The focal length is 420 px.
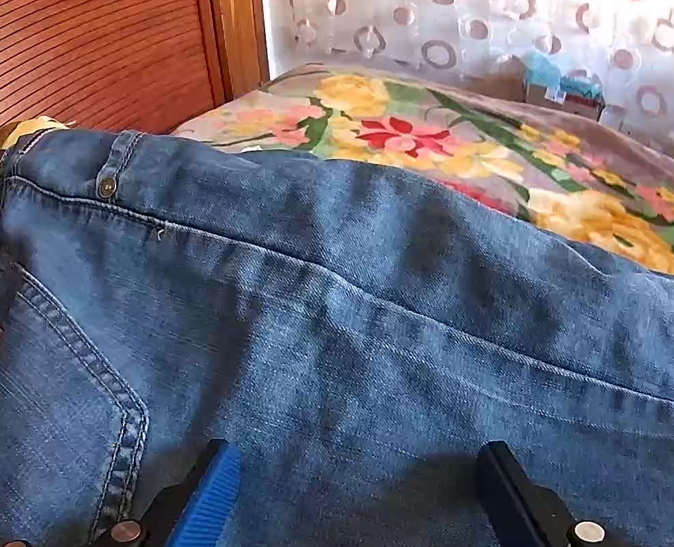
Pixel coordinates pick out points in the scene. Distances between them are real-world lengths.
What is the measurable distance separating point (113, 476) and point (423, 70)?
189.3 cm

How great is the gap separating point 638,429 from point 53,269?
22.3 cm

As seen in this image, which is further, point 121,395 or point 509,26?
point 509,26

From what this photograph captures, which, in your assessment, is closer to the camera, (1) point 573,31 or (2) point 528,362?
(2) point 528,362

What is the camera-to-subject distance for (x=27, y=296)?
134 millimetres

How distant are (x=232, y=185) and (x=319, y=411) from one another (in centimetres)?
9.3

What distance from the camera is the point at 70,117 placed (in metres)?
0.745

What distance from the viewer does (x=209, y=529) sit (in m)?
0.078

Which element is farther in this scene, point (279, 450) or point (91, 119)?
point (91, 119)

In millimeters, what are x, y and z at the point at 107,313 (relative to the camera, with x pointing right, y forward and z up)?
(-85, 139, -12)

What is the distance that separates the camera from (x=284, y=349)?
0.126 meters

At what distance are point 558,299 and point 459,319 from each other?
35 millimetres

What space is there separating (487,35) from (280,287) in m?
1.761

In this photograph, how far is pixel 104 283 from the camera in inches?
5.77

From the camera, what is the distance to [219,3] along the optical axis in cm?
98.0

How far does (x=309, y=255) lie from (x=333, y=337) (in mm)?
30

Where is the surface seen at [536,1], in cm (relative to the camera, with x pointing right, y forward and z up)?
(74.1, 126.3, 110.6)

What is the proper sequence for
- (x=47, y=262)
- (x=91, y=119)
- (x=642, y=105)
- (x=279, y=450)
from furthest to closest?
1. (x=642, y=105)
2. (x=91, y=119)
3. (x=47, y=262)
4. (x=279, y=450)

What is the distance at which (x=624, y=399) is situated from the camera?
109mm

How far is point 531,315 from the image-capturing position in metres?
0.125

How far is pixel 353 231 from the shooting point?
14.5 cm

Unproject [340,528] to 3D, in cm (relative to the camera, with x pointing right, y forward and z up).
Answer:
(0.0, 9.7, -6.7)

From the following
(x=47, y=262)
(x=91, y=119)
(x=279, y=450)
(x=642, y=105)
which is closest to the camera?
(x=279, y=450)
